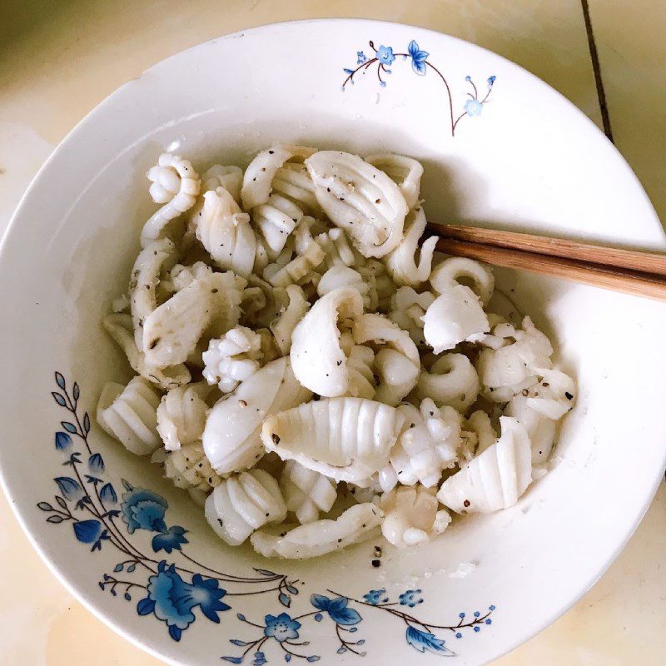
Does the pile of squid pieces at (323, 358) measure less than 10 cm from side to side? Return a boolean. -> false
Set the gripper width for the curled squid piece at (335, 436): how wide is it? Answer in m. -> Looks like 0.027 m.
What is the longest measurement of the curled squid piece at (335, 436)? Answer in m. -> Roughly 0.044 m at its longest.
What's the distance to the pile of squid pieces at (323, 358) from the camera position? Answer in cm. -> The depth is 32.9 cm.
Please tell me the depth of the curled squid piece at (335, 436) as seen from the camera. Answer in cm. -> Somewhere near 33.1 cm.
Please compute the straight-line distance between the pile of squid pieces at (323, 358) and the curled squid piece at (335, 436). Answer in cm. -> I get 2.6 cm.
